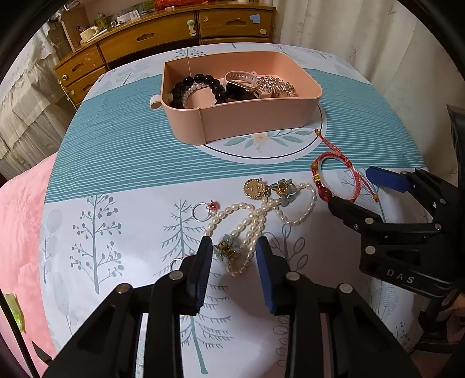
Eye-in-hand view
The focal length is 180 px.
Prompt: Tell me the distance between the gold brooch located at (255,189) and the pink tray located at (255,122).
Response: 7.1 centimetres.

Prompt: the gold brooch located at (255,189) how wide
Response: 2.4 centimetres.

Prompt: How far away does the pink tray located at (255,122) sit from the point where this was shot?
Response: 17.1 centimetres.

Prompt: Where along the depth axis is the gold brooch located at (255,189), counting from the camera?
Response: 15.8 centimetres.

